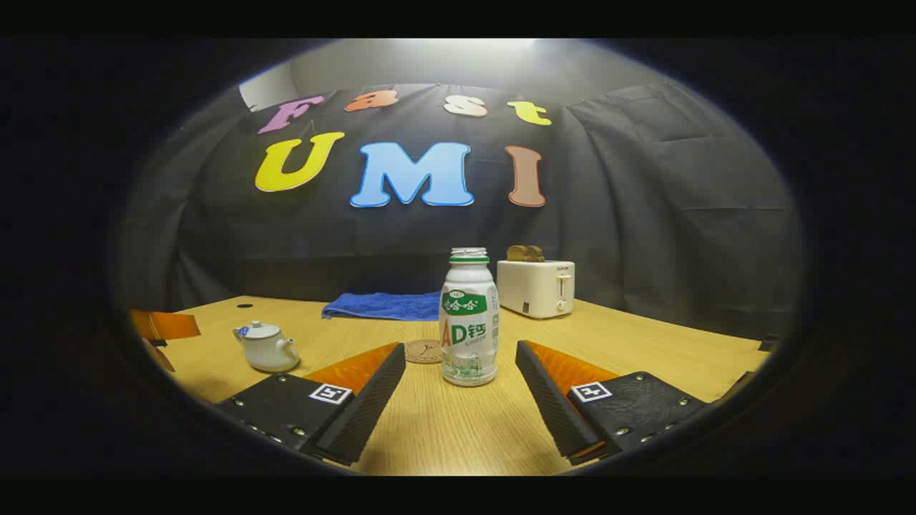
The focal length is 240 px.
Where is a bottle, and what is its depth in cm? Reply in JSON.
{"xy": [469, 306], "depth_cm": 22.4}
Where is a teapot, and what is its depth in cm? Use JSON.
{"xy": [272, 356], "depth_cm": 20.8}
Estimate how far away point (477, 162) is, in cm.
67.8
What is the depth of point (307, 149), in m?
0.60
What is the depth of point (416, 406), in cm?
19.3
